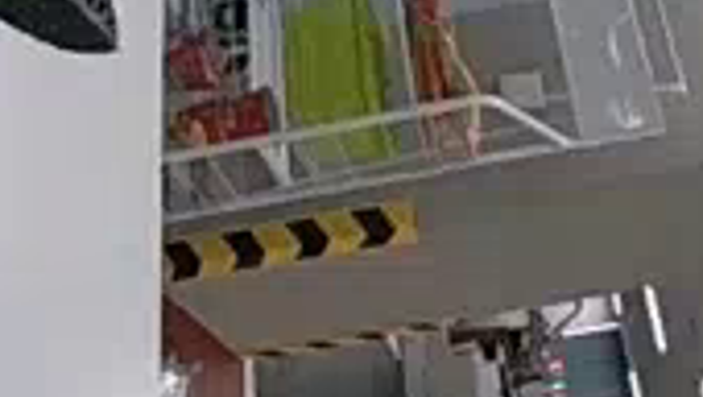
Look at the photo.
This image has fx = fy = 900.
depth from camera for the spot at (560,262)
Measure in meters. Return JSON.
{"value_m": 2.808}
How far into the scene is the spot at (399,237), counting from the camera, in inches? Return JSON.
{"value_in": 102.0}
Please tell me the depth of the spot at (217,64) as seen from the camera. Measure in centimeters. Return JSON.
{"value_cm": 209.2}
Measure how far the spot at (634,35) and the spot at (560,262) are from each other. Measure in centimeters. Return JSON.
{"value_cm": 93.1}
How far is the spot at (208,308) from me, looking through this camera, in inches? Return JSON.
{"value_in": 115.8}
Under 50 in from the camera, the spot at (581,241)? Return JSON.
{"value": false}
